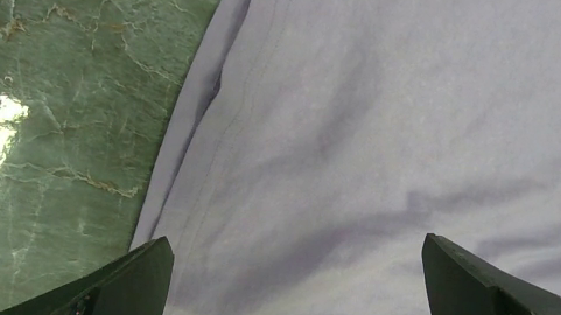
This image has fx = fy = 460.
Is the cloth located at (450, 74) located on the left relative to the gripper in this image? No
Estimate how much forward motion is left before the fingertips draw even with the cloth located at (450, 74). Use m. 0.152 m
